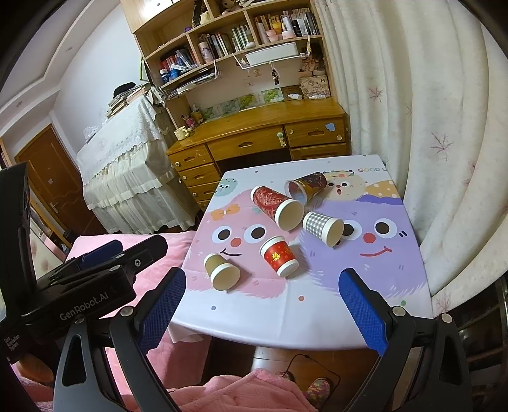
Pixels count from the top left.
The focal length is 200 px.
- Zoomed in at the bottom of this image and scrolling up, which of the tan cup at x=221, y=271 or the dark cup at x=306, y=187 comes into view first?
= the tan cup
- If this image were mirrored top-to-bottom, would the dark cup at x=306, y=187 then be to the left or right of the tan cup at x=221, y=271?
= right
